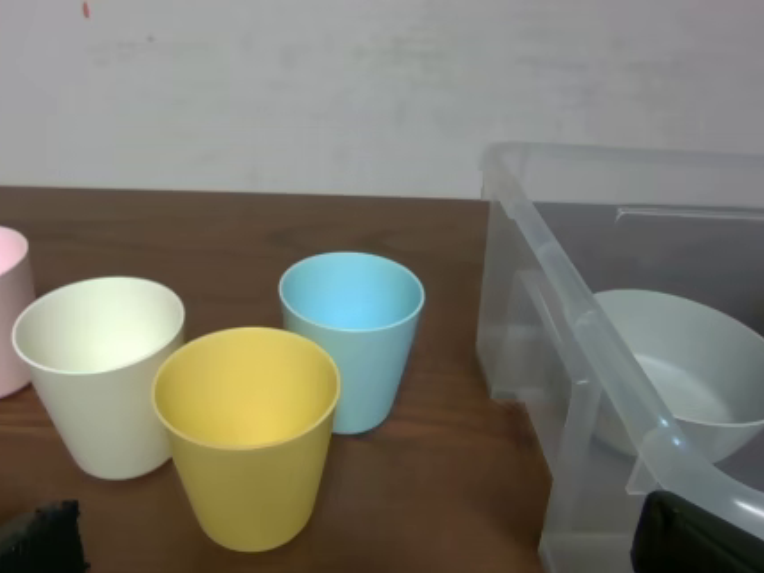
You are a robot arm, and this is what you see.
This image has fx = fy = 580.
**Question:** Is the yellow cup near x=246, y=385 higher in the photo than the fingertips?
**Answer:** Yep.

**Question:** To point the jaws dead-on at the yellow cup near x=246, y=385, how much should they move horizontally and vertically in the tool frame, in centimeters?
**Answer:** Shift 4.8 centimeters left and 7.8 centimeters down.

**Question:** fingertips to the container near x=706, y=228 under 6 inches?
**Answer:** Nope.

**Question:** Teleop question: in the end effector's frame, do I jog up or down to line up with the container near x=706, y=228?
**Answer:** Shift down.

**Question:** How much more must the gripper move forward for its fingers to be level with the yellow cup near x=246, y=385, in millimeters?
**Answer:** 166 millimeters or so.

